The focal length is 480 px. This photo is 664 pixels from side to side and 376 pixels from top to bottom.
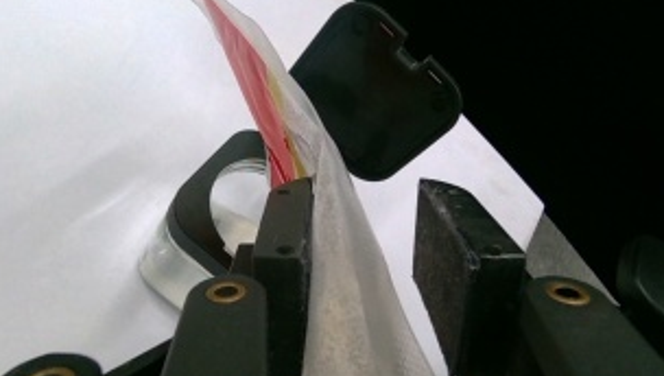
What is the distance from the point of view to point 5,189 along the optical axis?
0.243 m

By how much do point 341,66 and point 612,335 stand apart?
0.571 ft

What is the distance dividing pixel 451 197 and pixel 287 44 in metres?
0.331

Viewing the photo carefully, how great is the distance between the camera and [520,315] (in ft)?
0.250

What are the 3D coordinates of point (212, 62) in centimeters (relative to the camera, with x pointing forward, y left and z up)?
(35.2, 8.8, 9.2)

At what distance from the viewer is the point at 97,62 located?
0.303 metres

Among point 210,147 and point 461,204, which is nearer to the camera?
point 461,204

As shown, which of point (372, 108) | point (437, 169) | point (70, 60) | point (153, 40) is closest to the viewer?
point (372, 108)

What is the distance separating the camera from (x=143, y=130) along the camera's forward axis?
0.982 ft

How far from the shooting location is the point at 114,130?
11.39 inches

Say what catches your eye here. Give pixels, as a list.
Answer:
- bag (348, 311)

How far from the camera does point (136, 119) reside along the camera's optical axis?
0.300m

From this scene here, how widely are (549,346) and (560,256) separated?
61.56 inches

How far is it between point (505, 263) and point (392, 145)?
15.8 cm

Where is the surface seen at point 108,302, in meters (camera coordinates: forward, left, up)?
(0.245, 0.119, -0.061)

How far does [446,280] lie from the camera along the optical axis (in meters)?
0.090

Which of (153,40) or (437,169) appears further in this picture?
(437,169)

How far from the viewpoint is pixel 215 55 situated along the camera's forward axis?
1.170 feet
